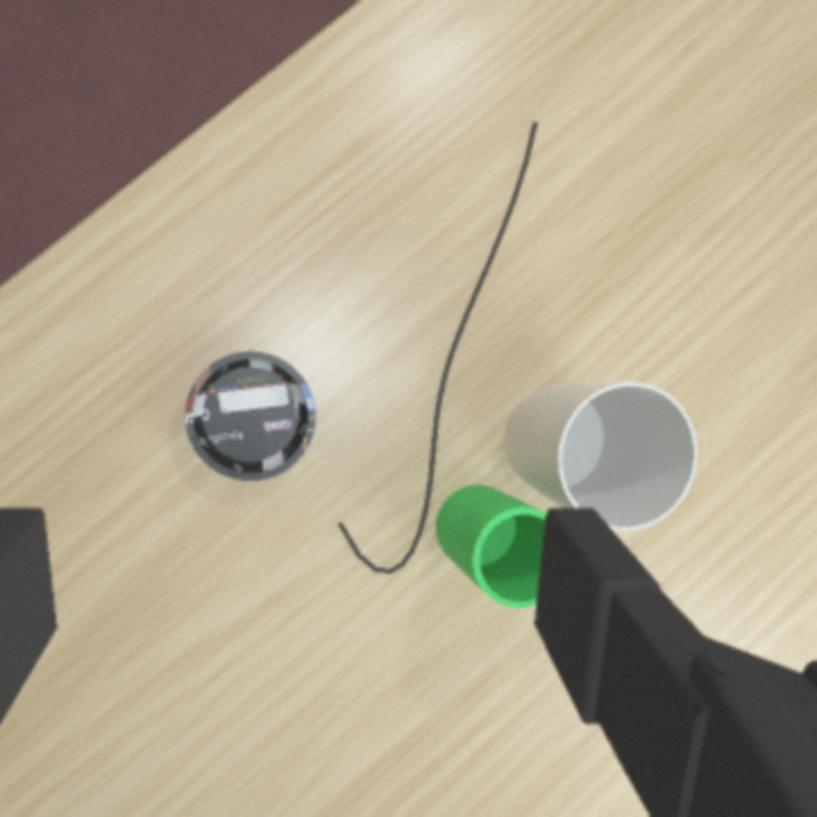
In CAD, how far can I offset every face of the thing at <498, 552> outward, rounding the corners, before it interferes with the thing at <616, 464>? 0.010 m
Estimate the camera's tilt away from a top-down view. 14°
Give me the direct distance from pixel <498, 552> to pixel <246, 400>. 0.190 m
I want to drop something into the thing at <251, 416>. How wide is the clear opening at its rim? 0.069 m
